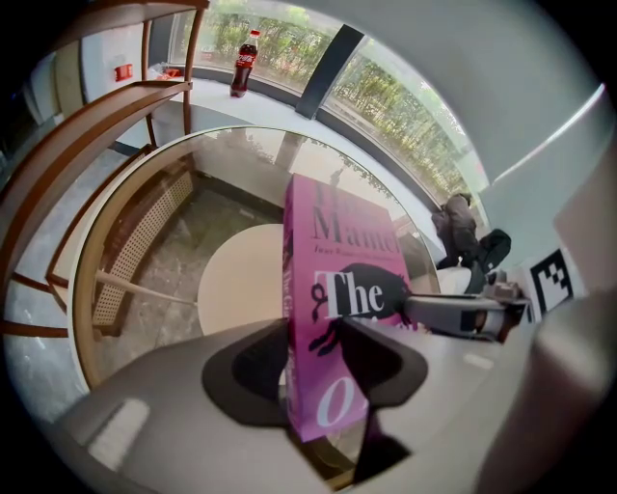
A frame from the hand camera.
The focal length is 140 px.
Quick one: depth of the spot at (x=322, y=112)?
Answer: About 0.455 meters.
Which one is less deep in the scene, the spot at (x=309, y=323) or the spot at (x=427, y=218)?
Answer: I'd say the spot at (x=309, y=323).
Given the spot at (x=295, y=158) and the spot at (x=312, y=342), return the one farther from the camera.
Answer: The spot at (x=295, y=158) is farther.
Tell me the distance from the viewpoint to the spot at (x=362, y=144).
Answer: Around 0.536 meters.
Compute the depth of the spot at (x=364, y=288) in camera coordinates.
Answer: Somewhere near 0.118 meters.
